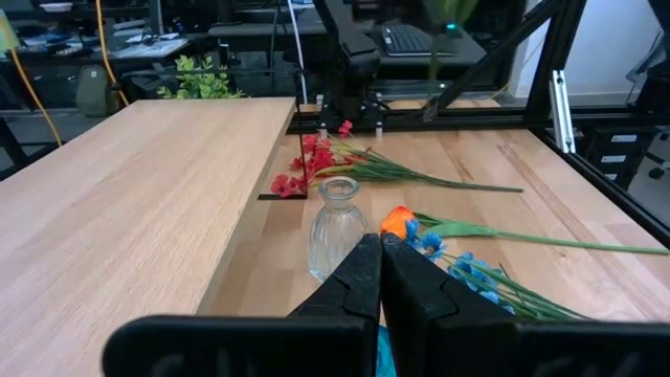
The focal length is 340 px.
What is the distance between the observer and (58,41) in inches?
74.26

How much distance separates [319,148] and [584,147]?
0.543m

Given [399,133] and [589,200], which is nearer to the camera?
[589,200]

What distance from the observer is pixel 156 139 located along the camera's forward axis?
313mm

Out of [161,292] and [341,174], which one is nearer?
[161,292]

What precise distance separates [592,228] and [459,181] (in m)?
0.174

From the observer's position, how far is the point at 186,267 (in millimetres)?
179

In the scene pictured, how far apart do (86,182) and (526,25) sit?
0.650 metres

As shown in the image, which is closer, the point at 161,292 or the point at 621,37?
the point at 161,292

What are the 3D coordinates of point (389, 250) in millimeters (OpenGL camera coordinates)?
(14, -16, -90)

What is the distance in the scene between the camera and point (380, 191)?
0.496 meters

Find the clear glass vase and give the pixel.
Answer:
(337, 226)

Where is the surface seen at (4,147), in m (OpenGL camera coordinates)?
(-2.205, 0.296, -2.221)

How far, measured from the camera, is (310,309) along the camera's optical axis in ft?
0.199

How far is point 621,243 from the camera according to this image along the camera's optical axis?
0.391 meters

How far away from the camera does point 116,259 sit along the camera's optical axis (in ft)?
0.607

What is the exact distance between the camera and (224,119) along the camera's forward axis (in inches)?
13.77

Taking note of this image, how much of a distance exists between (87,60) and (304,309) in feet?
7.152
